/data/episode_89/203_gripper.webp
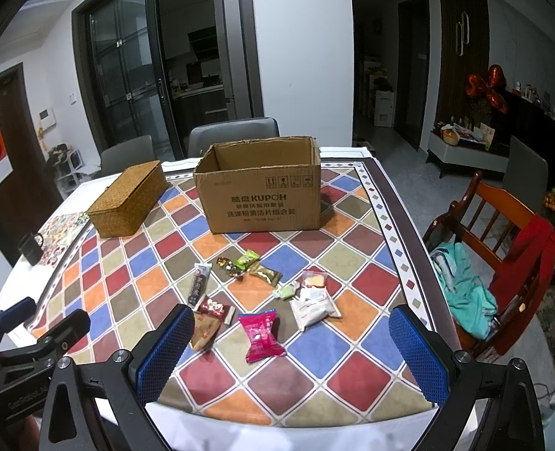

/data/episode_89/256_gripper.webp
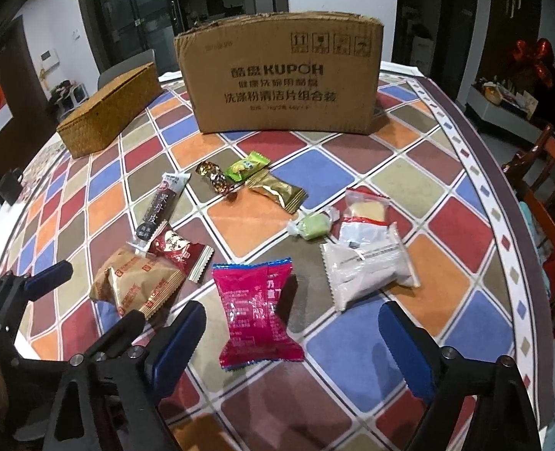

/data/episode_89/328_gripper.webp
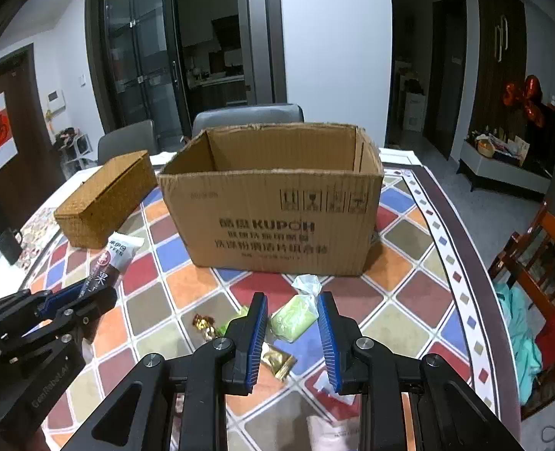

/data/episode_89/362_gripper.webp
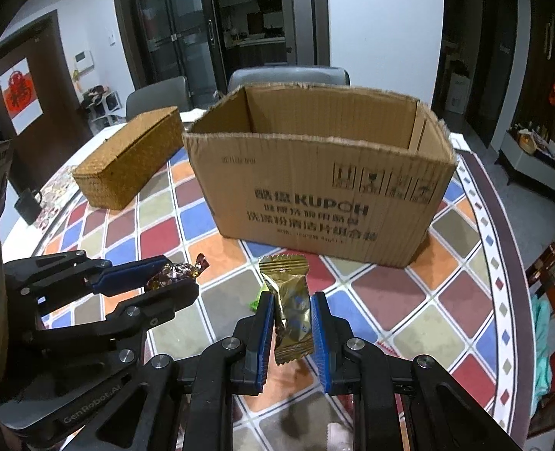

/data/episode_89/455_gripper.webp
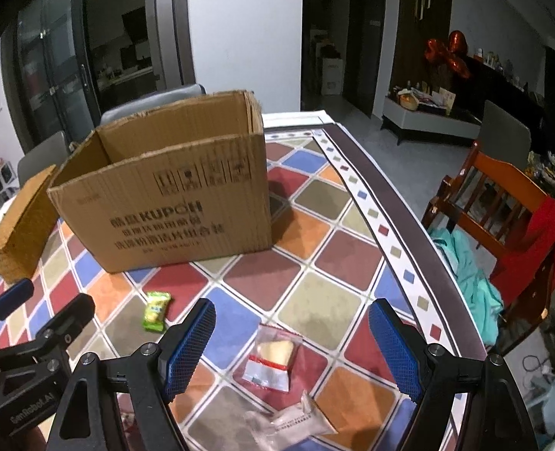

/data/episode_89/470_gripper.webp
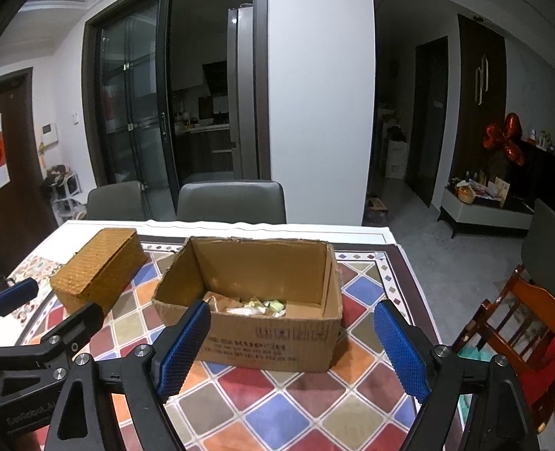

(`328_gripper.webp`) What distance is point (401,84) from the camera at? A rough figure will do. about 2653 millimeters
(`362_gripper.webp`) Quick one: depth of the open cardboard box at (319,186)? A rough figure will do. about 185 millimeters
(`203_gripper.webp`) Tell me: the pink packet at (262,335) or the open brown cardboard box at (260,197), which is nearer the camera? the pink packet
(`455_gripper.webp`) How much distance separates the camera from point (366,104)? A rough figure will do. about 2449 millimeters
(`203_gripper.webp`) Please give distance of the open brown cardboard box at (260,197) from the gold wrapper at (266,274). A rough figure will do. about 137 millimeters
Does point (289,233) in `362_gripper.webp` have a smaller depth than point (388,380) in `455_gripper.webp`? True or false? false
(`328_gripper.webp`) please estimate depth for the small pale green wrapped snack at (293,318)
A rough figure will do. about 113 millimeters
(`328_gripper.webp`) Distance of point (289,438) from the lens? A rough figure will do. about 149 millimeters
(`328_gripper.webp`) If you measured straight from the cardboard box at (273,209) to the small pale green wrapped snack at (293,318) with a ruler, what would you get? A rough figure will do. about 131 millimeters
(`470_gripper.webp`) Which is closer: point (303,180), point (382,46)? point (303,180)
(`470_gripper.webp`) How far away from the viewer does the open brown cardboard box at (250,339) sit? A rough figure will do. about 259 millimeters
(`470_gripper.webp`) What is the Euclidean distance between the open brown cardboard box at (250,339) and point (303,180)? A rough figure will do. about 1228 millimeters
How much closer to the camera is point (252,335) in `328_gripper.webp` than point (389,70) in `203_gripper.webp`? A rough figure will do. 2654 millimeters
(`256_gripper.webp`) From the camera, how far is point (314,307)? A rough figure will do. about 159 millimeters
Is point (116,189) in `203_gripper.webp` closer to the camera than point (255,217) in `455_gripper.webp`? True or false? false
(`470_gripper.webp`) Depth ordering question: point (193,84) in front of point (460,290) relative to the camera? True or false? false
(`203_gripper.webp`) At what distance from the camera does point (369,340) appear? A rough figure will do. about 288 millimeters
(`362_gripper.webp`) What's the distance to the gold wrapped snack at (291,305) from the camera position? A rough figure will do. about 109 millimeters
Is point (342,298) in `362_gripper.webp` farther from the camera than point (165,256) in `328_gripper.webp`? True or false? false
